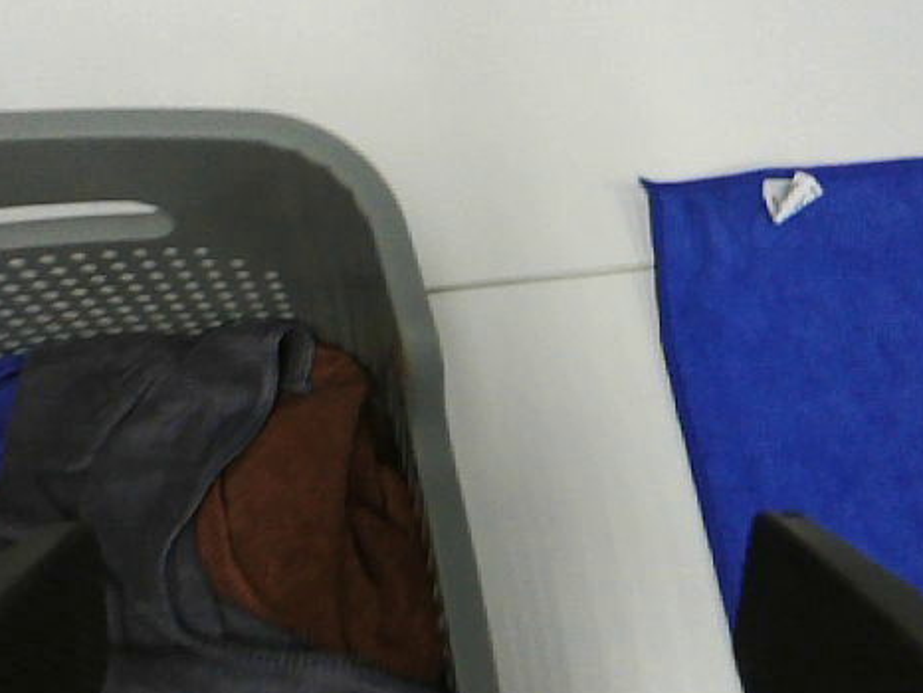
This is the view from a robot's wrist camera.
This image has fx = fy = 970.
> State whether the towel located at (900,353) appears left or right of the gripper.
Confirmed: right.
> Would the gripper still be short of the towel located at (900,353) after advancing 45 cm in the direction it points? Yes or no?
no
